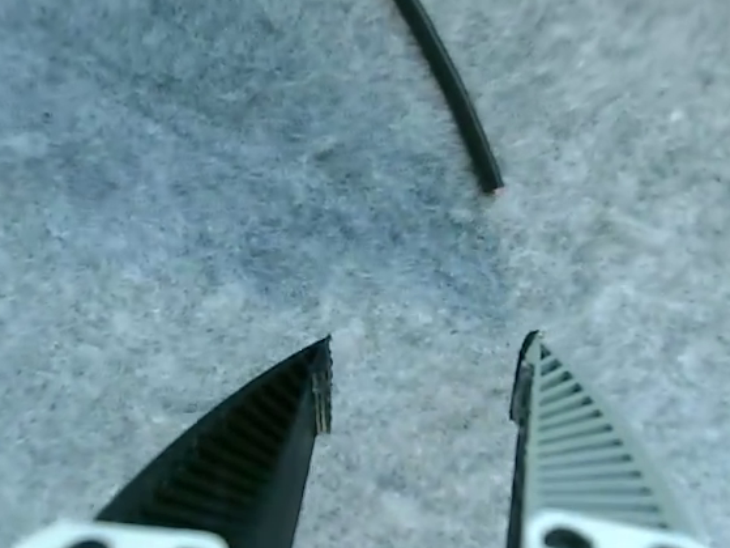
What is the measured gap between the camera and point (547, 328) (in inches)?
5.26

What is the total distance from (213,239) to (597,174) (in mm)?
86

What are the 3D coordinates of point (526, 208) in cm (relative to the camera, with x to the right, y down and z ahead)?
(3.6, -1.4, 13.0)

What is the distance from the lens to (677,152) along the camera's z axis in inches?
5.07

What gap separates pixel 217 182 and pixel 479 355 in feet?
0.231

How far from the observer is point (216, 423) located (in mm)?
95

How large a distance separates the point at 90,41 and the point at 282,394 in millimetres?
86

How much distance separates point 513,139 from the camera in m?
0.128

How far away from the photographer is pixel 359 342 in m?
0.134

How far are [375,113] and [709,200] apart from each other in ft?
0.248

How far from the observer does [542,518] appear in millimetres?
87

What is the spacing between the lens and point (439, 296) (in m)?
0.133

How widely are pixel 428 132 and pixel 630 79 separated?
0.145 ft

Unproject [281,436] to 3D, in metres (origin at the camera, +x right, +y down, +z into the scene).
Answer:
(-0.014, 0.026, 0.096)

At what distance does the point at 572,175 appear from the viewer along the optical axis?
129 millimetres

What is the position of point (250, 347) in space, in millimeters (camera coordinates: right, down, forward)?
(-26, 17, 134)

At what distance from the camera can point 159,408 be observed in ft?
0.445

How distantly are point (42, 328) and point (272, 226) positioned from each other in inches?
2.25
